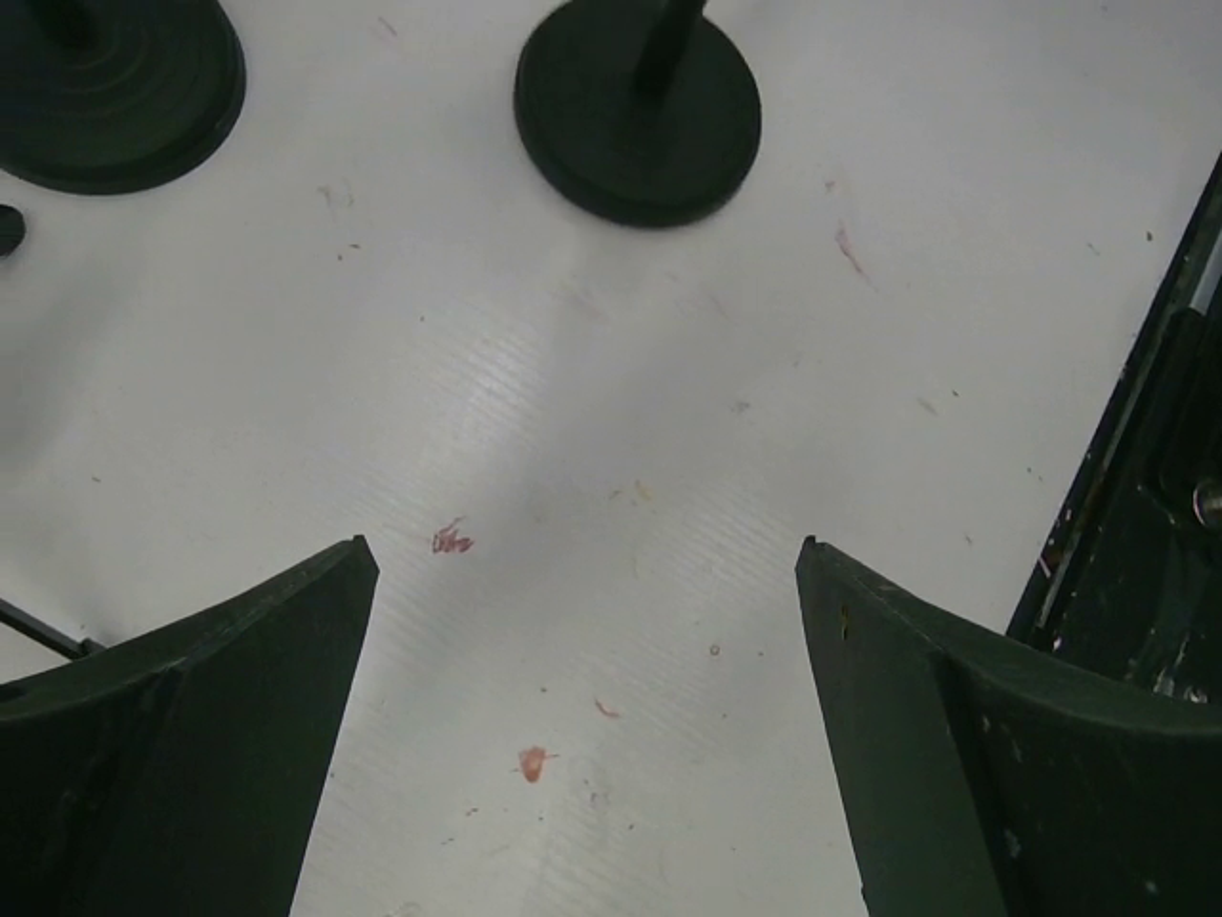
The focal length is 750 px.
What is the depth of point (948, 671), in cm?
8.4
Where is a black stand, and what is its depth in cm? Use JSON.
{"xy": [634, 96], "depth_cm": 33.5}
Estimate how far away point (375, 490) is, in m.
0.294
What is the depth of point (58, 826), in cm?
6.6
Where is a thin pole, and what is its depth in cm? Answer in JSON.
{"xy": [663, 62], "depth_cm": 32.8}
